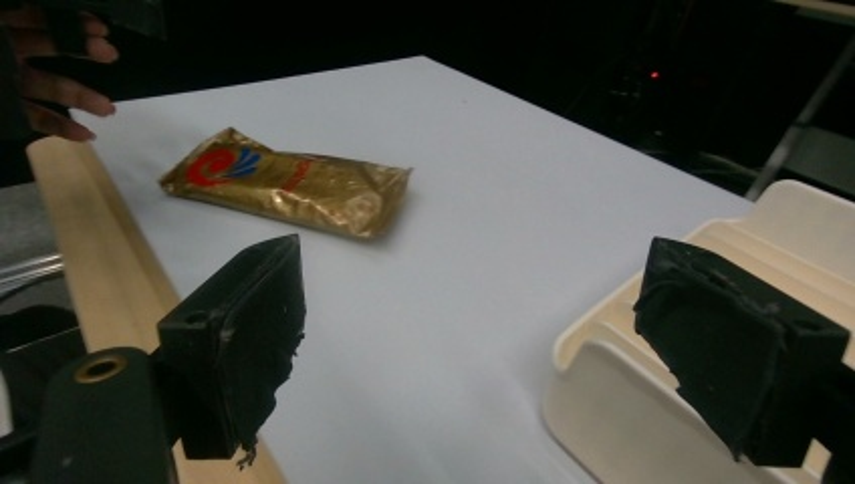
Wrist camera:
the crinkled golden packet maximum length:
19.3cm
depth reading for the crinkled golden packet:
35.1cm
